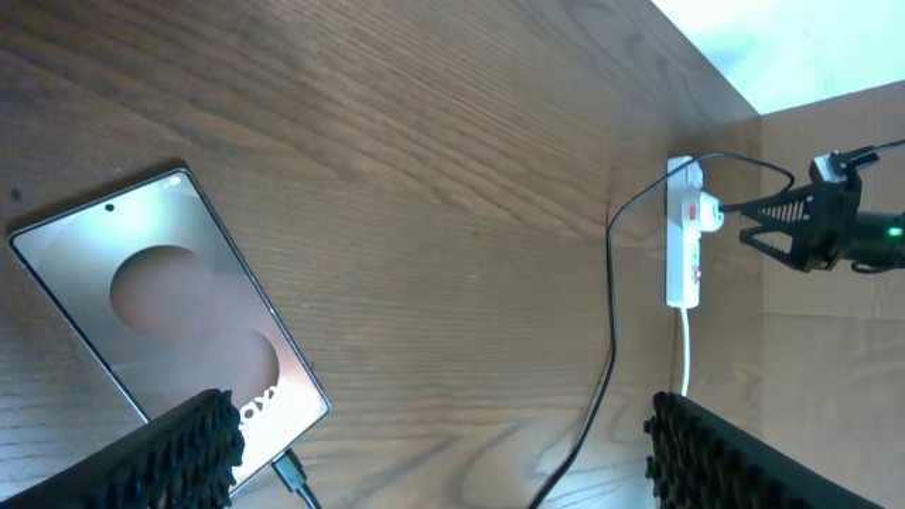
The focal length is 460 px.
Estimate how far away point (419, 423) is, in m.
0.34
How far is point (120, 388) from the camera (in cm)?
21.4
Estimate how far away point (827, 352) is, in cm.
83.3
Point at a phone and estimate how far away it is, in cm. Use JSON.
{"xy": [133, 260], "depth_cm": 21.7}
